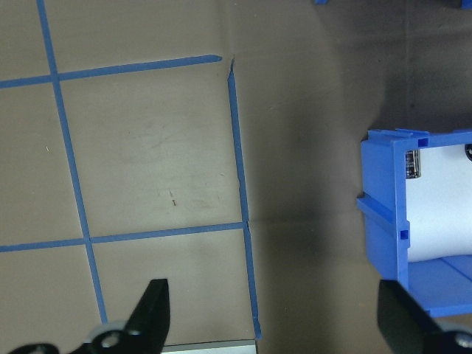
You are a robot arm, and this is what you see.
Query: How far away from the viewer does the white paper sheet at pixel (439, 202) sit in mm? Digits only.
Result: 487
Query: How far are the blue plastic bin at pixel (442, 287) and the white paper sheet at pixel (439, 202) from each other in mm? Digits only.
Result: 118
